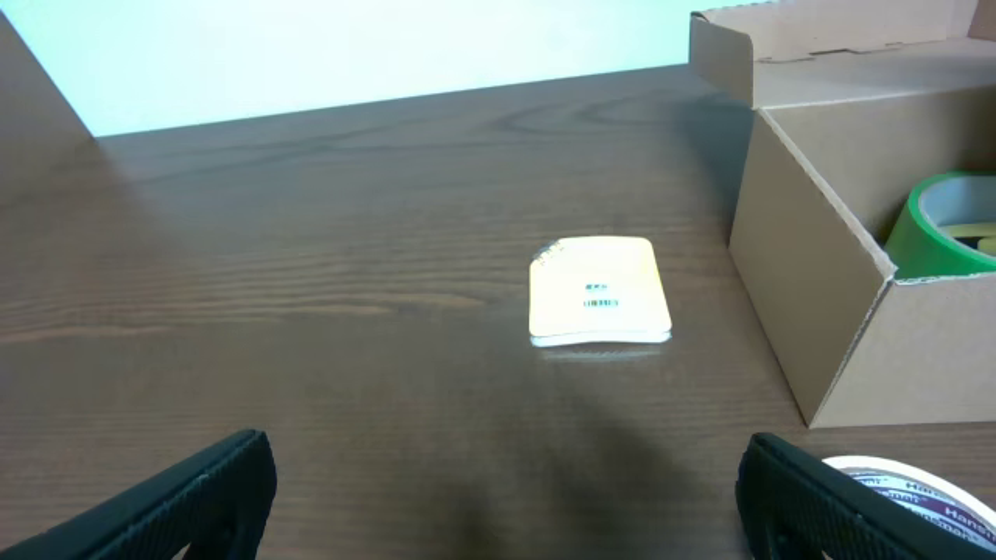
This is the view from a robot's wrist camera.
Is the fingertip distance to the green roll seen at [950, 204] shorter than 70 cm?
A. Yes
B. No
A

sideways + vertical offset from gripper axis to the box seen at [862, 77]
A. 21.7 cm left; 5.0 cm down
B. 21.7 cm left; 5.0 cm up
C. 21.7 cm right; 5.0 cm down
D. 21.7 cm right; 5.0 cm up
D

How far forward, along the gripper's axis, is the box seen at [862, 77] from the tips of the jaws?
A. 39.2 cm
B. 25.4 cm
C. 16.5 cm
B

